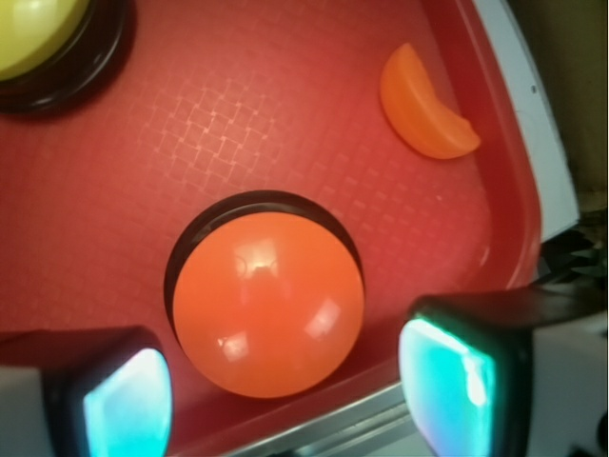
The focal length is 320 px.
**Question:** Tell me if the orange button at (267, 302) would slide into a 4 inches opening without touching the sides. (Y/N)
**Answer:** Y

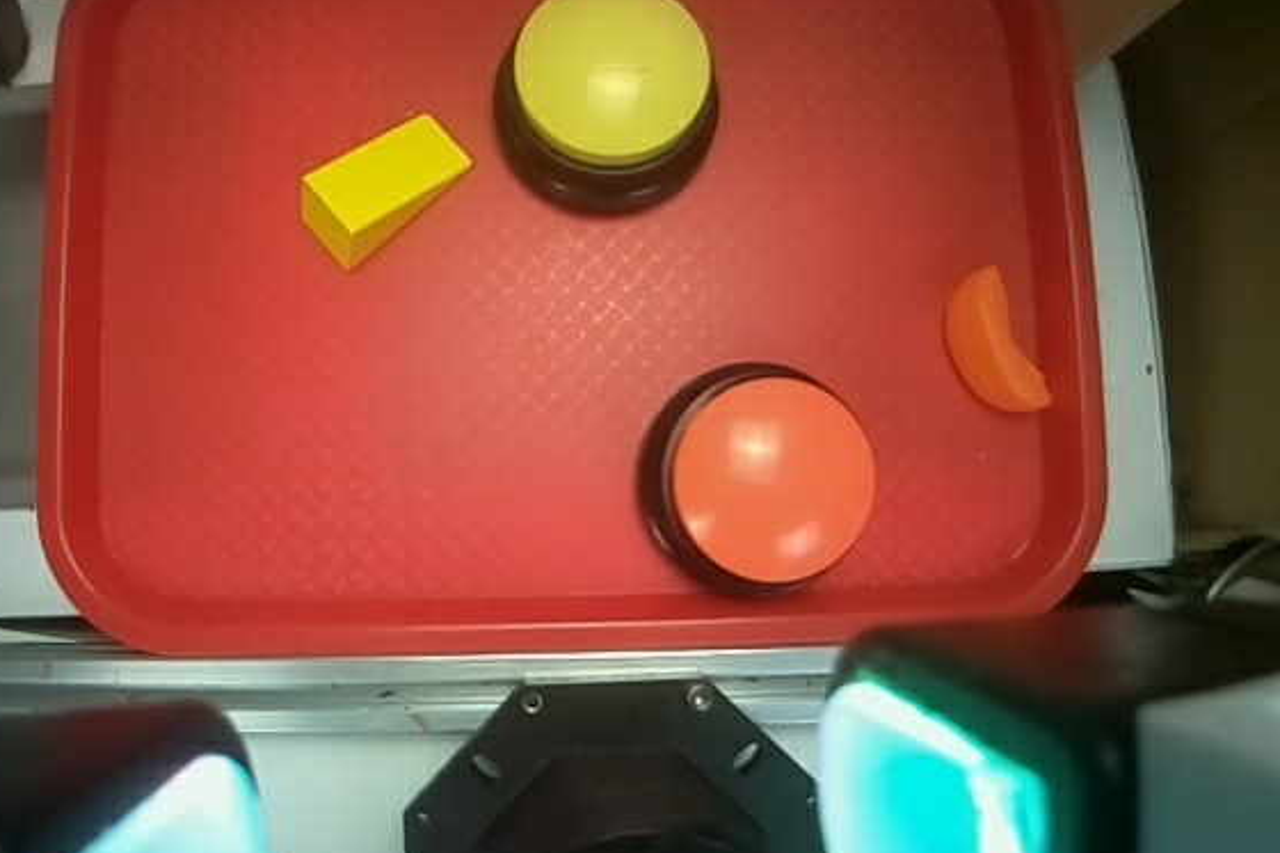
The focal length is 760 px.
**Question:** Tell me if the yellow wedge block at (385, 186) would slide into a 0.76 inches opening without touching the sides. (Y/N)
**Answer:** N

